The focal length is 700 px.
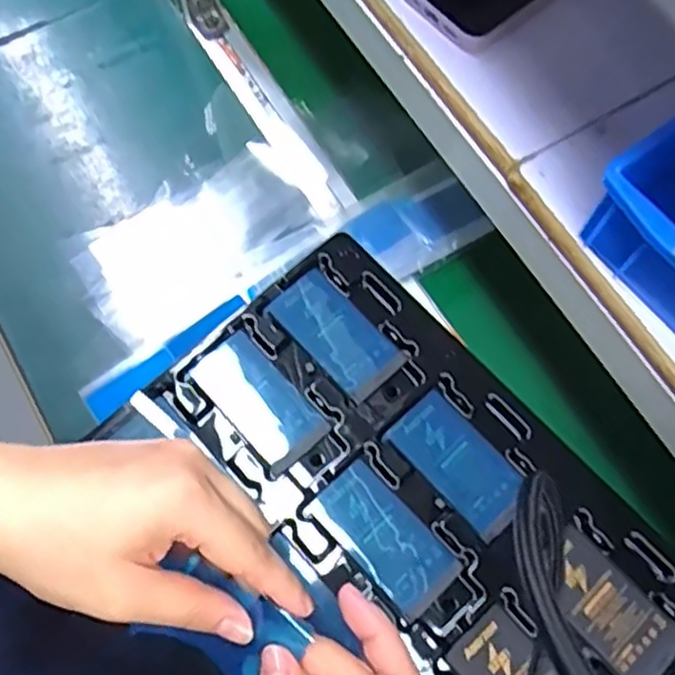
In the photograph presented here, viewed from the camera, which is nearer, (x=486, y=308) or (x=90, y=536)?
(x=90, y=536)

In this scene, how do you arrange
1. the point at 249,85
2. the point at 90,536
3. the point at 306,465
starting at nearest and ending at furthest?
1. the point at 90,536
2. the point at 306,465
3. the point at 249,85

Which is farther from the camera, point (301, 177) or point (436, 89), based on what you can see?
point (301, 177)

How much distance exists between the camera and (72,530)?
10.02 inches

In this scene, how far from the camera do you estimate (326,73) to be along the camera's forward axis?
2.135 feet

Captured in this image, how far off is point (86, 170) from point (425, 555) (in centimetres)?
46.6

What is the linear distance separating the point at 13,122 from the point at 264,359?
41.4cm

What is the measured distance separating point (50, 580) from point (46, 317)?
389 mm

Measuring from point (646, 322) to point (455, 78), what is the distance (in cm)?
17.5

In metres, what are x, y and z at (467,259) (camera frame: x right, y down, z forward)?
(0.113, -0.068, 0.613)

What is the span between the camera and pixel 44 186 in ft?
2.10

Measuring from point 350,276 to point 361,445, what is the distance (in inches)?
4.24

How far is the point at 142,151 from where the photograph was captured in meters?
0.65

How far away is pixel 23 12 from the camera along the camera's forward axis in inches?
27.63

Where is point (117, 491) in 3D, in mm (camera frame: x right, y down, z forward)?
(-81, 57, 259)

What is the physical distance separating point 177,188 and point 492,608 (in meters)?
0.45

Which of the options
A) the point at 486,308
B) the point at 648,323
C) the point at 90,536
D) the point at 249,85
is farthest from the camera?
the point at 249,85

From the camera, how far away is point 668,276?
14.09 inches

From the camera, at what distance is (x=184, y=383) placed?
41.5 cm

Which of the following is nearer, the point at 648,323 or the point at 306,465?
the point at 648,323

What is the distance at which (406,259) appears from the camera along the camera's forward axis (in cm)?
60.9

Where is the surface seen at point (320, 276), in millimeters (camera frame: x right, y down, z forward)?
(-10, -38, 440)

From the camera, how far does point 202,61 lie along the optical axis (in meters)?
0.69
